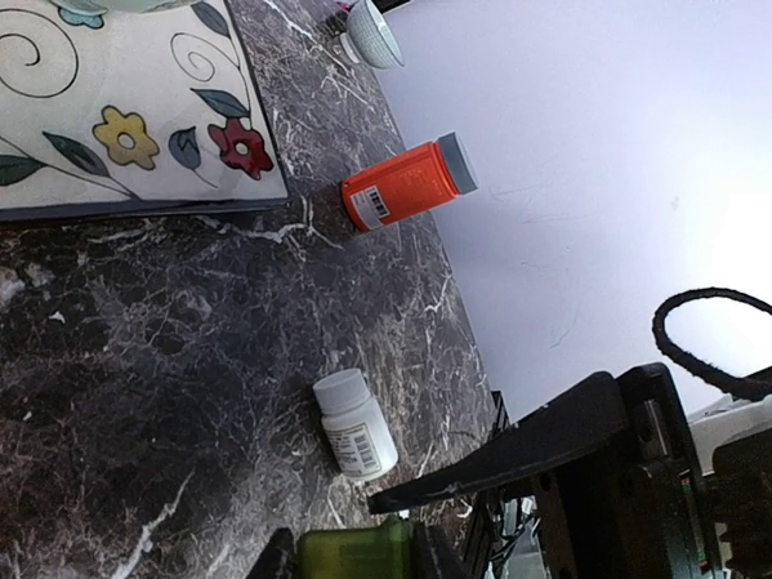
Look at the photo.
<question>A scan reads the image's pixels row by row starting from the top. Which does it reach first, the floral tile @ column 90, row 105 or the white pill bottle @ column 357, row 423?</question>
<answer>The floral tile</answer>
<question>Under the rule 'ignore the white pill bottle @ column 357, row 423 unless it is the nearer of it and the orange bottle @ column 405, row 183 to the lens', is the white pill bottle @ column 357, row 423 ignored?</question>
<answer>No</answer>
<question>A box must be placed so both the white pill bottle @ column 357, row 423 and the floral tile @ column 90, row 105 are to its right in the image. Which one should it sit just beside, the floral tile @ column 90, row 105 or the white pill bottle @ column 357, row 423?</question>
<answer>The floral tile</answer>
<question>Shifting my gaze from the floral tile @ column 90, row 105 to the white pill bottle @ column 357, row 423 in this shot, do my eyes move right or left?</question>
<answer>Right</answer>
<question>If the two objects were actually the same size, which would look smaller in the image, the white pill bottle @ column 357, row 423 or the floral tile @ column 90, row 105?</question>
<answer>The white pill bottle</answer>
